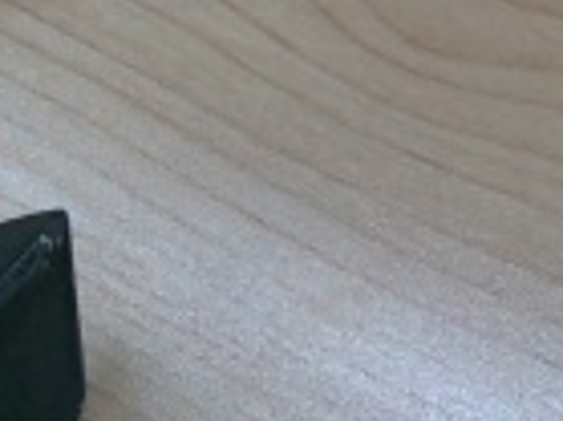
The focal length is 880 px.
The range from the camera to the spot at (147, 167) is 12.0 cm.
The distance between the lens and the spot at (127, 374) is 10.7 cm.
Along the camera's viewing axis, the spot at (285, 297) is 11.0 cm out.
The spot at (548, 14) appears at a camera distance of 12.8 cm.
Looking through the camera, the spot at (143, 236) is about 11.5 cm away.
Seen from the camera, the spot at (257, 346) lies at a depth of 10.7 cm.
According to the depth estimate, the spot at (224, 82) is 12.6 cm from the camera.
